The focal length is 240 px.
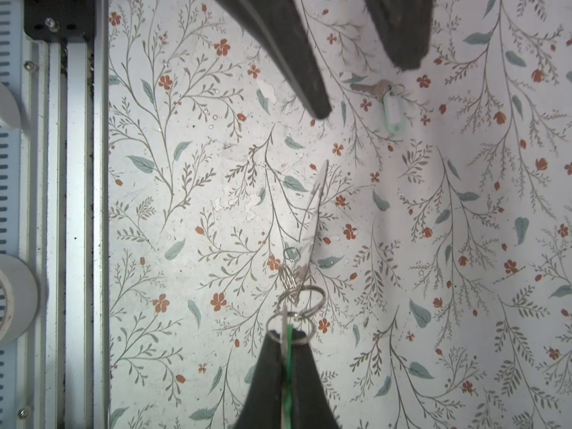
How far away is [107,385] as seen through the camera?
269 millimetres

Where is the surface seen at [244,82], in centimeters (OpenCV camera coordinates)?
(-5.0, -14.7, 28.3)

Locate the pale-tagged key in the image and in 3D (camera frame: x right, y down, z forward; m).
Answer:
[388, 102], at (0.125, -0.128, 0.289)

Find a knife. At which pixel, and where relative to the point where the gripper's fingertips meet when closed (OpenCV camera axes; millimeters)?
[315,215], offset (35, -48, 186)

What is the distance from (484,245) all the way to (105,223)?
448 mm

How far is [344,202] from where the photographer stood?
0.28m

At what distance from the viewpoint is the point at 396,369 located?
0.924 ft

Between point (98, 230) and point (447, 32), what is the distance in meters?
0.47

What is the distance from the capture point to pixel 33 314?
0.845 feet

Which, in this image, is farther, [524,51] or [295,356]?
[524,51]

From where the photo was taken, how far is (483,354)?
0.941 ft

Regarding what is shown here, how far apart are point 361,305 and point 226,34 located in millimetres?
341

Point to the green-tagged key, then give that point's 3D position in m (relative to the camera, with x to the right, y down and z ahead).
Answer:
(290, 356), at (0.001, 0.044, 0.081)

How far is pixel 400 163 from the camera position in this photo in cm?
28.8

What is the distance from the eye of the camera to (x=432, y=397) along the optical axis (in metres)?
0.28

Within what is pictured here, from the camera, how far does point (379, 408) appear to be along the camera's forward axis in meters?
0.28

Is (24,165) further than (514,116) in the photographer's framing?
No

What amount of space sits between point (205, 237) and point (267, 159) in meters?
0.11

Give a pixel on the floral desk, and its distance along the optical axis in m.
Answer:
(502,260), 0.291 m

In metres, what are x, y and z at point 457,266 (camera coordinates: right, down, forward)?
(0.206, 0.058, 0.288)

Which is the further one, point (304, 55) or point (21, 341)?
point (21, 341)
